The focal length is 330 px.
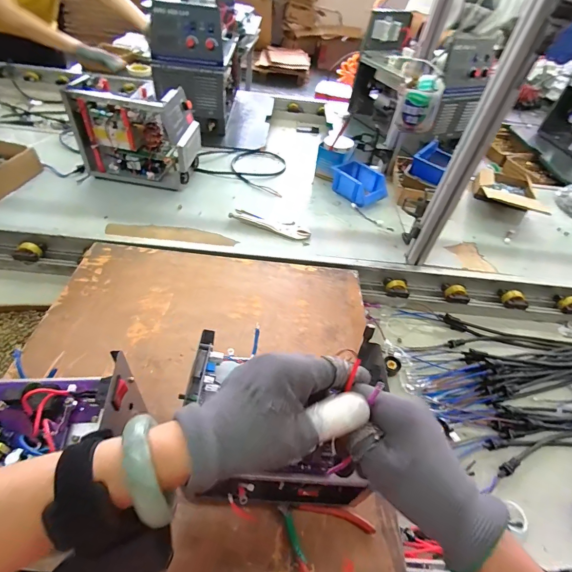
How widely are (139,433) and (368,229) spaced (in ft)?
2.710

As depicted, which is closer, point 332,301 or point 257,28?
point 332,301

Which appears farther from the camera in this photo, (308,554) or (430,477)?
(308,554)

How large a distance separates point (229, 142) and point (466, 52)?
0.824 m

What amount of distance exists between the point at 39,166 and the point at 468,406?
4.134 feet

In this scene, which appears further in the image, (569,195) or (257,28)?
(257,28)

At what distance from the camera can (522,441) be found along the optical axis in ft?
2.089

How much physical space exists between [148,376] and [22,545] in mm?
373

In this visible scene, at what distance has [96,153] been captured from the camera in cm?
91.9

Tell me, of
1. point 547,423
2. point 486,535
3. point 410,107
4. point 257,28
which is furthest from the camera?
point 257,28

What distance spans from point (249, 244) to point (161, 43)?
727 mm

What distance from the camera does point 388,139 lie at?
43.48 inches

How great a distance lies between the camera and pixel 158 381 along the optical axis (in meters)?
0.573

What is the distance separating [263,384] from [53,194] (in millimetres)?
1011

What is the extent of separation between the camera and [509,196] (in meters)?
1.047

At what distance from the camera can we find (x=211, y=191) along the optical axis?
3.202 ft

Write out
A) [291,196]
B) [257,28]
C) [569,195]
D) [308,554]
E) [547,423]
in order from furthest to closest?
[257,28] > [569,195] > [291,196] > [547,423] > [308,554]

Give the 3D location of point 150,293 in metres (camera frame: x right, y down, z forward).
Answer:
(-0.285, 0.016, 0.692)

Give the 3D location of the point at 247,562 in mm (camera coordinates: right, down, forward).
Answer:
(-49, 342, 407)

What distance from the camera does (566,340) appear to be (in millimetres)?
823

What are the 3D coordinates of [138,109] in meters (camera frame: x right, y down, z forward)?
(-0.365, -0.433, 0.824)

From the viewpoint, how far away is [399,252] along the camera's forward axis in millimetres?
875

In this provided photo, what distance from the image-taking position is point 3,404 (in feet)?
1.215
